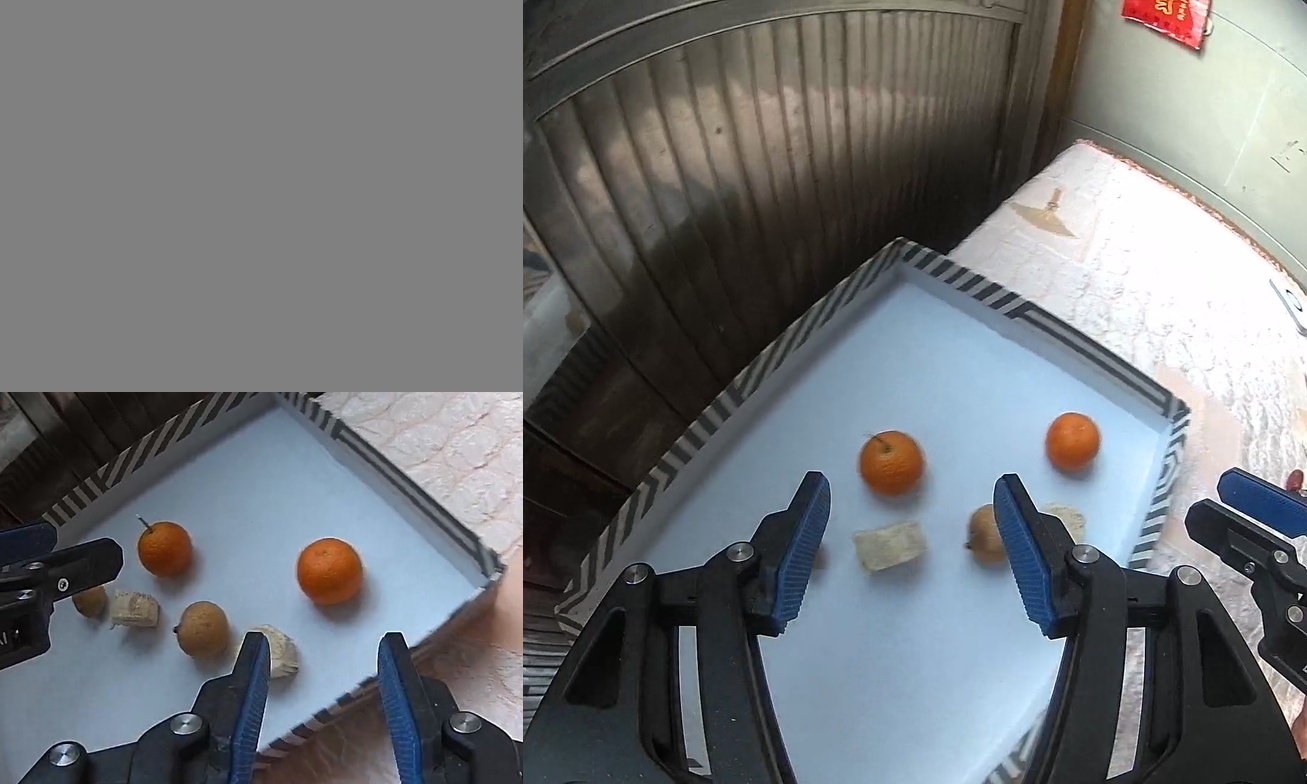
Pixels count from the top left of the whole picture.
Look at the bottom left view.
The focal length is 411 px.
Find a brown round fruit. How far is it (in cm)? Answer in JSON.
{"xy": [202, 629], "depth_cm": 18.8}
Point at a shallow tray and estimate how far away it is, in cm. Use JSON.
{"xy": [400, 482], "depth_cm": 20.1}
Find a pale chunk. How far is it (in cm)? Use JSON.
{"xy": [134, 609], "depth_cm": 20.1}
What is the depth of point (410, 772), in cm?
6.9
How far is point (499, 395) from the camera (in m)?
0.261
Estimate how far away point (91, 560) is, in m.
0.147
